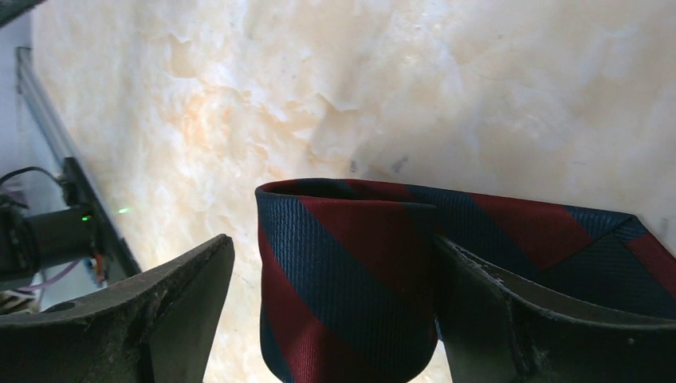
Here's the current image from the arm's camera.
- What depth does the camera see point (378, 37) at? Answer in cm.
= 14.9
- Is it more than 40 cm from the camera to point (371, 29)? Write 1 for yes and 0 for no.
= 0
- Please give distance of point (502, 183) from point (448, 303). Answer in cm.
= 4.9
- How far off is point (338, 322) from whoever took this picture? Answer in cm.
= 11.2
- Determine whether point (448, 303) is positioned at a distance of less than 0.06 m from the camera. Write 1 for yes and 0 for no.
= 0
